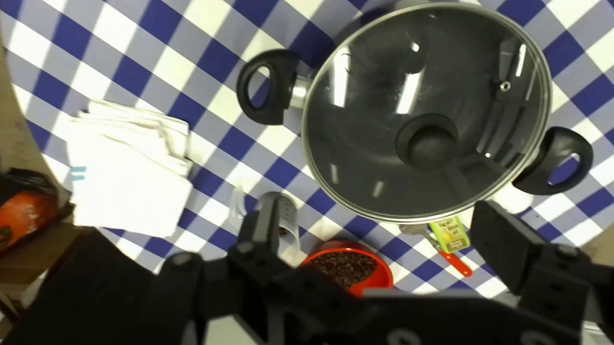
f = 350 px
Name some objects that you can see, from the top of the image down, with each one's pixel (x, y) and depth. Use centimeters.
- folded white cloth: [130, 169]; 49.0 cm
- orange black bag: [29, 201]; 138.9 cm
- white round object: [514, 201]; 51.8 cm
- yellow green packet: [450, 233]; 55.3 cm
- red bowl: [382, 278]; 60.1 cm

